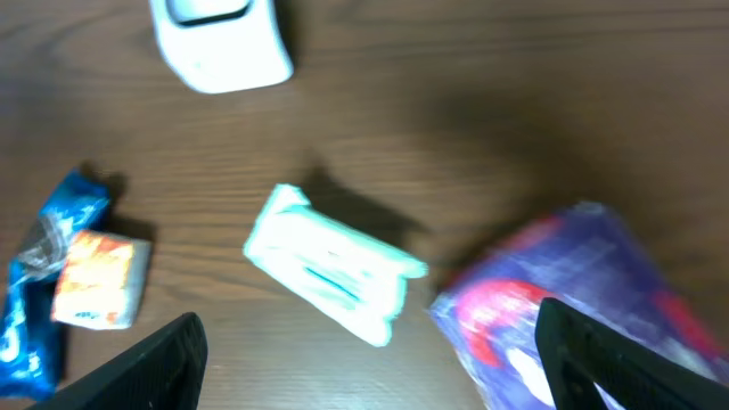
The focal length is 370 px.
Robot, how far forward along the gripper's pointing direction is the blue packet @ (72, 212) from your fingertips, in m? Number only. 0.200
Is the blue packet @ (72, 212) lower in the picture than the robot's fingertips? no
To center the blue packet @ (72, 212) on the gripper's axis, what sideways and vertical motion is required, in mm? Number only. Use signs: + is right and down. -241, 62
